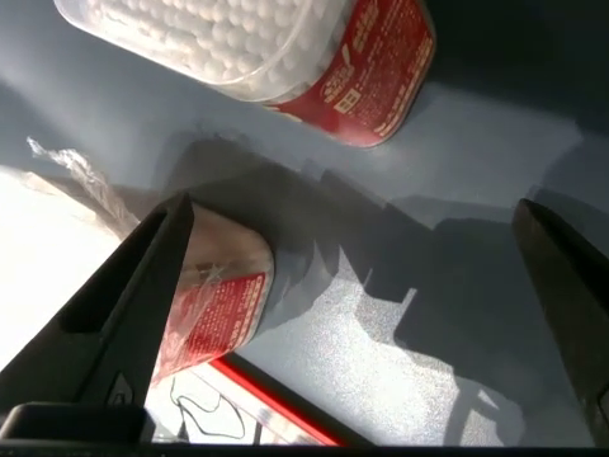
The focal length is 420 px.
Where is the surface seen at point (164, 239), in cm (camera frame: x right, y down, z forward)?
(-3.5, 0.3, 10.7)

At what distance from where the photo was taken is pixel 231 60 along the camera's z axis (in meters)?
0.09

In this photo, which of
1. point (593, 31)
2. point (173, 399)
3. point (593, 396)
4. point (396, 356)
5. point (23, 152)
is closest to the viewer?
point (593, 396)

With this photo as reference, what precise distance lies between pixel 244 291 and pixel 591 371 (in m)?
0.12

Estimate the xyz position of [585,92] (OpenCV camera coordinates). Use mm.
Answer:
(89, -43, 127)

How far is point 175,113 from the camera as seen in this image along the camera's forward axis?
8.49 inches

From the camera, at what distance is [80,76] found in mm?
251

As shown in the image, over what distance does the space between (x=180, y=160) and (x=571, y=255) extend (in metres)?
0.18

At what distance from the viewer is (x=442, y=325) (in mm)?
152

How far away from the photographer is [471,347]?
0.484 ft

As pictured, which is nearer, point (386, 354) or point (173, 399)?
point (386, 354)

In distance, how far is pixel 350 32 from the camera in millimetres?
97

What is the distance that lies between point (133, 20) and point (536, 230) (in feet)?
0.39

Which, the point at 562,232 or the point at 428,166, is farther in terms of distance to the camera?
the point at 428,166

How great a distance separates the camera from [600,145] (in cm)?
12.6

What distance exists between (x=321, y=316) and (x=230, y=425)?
7.5 centimetres

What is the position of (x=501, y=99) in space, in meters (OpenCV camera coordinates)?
(0.068, -0.044, 0.139)

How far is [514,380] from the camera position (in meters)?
0.14

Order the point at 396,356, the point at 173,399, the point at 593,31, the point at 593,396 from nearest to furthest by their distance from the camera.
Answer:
the point at 593,396, the point at 593,31, the point at 396,356, the point at 173,399

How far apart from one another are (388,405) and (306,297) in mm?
54

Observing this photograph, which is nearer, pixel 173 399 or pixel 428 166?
pixel 428 166

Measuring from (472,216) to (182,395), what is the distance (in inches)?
6.49

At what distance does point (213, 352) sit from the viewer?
0.17 metres
